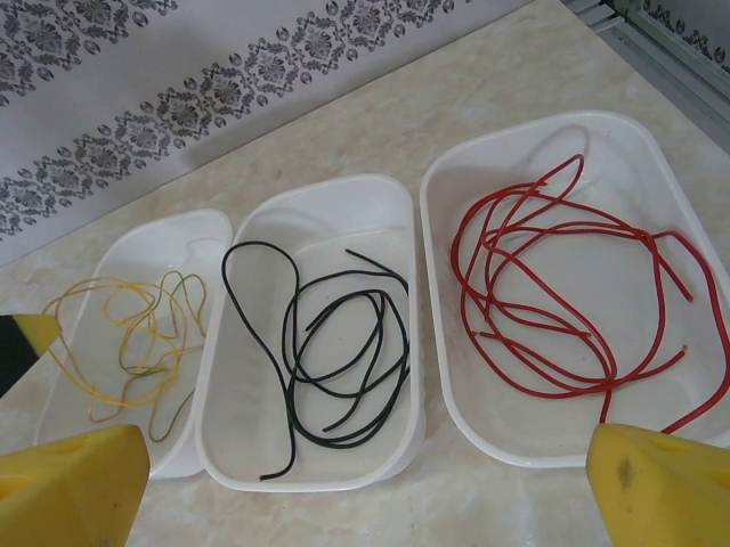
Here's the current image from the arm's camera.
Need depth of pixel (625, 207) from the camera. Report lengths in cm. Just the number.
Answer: 34.0
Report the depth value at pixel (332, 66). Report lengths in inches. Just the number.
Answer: 20.6
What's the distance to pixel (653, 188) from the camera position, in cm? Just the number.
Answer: 30.3
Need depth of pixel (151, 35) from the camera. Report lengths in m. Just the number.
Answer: 0.457
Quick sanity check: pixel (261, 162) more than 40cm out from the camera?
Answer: yes
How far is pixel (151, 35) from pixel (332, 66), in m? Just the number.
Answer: 0.194
